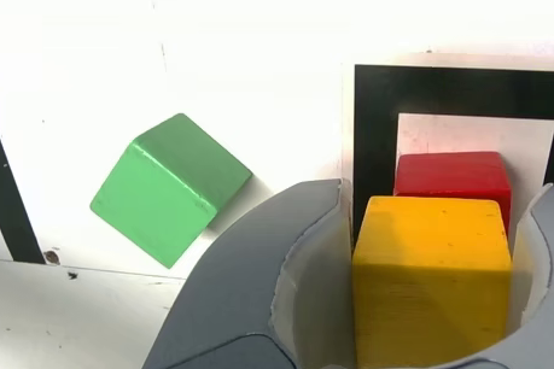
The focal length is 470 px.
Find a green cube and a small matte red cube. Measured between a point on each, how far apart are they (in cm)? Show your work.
Green cube: at (175, 177), depth ≈ 17.3 cm
Small matte red cube: at (449, 175), depth ≈ 16.8 cm
Gap in the image plane ≈ 9.9 cm
Depth gap = 17.3 − 16.8 = 0.5 cm
Total distance = √(gap in the image plane² + depth gap²) = √(9.9² + 0.5²) = 9.9 cm
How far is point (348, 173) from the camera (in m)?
0.205
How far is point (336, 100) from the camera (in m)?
0.191
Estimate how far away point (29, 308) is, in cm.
27.4
